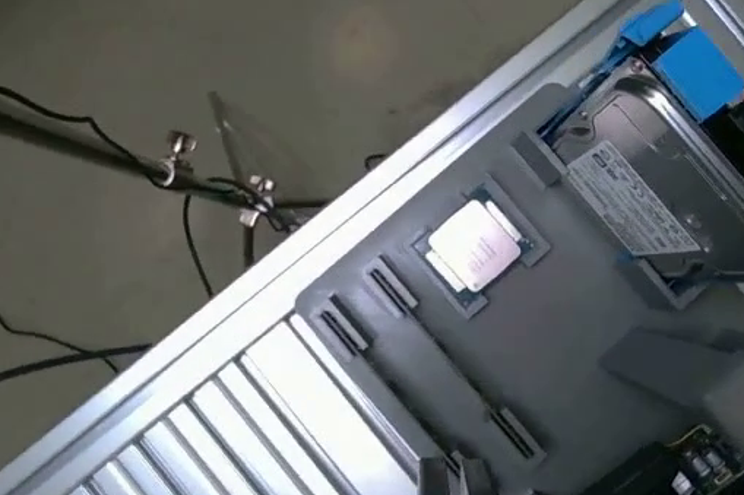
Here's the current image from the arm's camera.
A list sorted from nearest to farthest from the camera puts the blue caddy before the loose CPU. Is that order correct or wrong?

Correct

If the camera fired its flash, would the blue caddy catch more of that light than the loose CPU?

Yes

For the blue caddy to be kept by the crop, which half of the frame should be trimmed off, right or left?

Left

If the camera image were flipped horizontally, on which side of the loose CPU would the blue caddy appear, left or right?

Left

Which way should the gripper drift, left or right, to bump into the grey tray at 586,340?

Right

